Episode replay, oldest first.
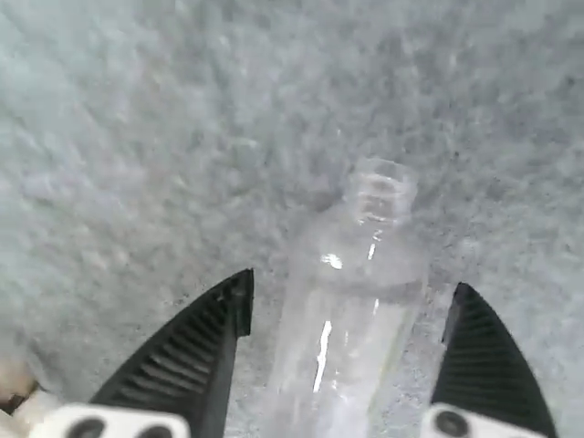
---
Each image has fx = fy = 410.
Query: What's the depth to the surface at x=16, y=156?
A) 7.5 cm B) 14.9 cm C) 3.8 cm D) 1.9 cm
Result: B)
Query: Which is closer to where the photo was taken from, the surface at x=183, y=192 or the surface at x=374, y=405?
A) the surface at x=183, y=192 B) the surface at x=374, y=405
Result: A)
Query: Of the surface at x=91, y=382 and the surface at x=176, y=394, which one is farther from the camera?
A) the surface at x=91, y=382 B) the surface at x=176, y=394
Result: A)
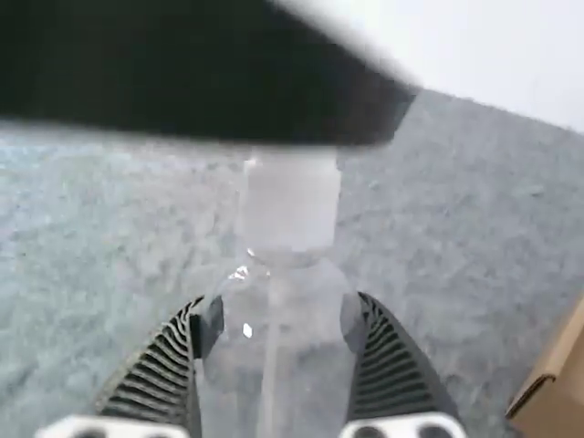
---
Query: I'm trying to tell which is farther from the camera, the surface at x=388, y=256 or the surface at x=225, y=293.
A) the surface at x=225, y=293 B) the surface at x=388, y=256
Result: B)
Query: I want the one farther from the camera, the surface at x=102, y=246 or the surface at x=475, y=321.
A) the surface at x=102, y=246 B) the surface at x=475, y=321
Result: A)
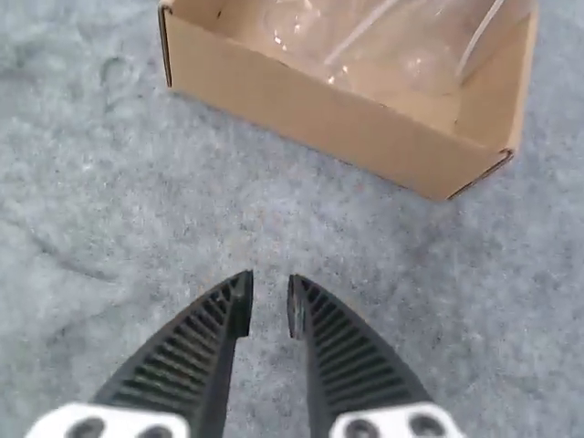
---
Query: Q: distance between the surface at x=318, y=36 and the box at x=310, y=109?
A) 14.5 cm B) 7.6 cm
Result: B)
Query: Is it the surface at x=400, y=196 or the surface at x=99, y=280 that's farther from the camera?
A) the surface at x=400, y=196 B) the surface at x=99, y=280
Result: A)
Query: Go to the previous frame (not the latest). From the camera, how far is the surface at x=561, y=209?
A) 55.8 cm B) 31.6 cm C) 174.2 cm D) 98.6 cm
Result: B)
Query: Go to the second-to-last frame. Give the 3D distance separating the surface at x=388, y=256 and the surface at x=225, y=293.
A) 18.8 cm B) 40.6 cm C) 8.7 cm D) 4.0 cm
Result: A)
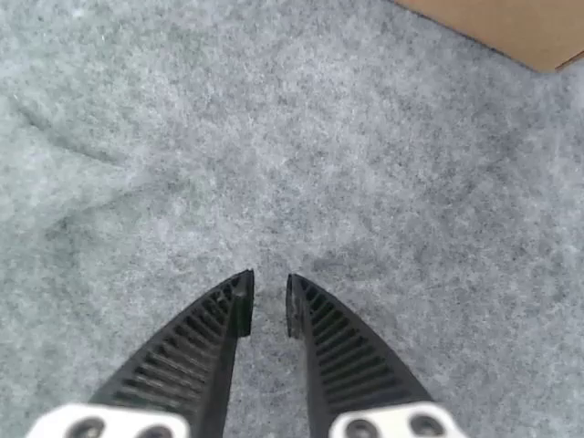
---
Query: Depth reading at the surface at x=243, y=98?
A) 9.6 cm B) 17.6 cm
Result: B)
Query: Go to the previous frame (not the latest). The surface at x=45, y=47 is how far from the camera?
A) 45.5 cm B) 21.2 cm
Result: B)
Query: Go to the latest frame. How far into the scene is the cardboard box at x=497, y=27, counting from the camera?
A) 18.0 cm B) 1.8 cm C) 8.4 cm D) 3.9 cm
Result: A)
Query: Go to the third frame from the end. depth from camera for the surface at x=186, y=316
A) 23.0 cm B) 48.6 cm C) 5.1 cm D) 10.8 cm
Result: D)
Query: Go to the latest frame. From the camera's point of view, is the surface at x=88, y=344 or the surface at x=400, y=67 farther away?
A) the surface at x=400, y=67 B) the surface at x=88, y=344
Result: A)
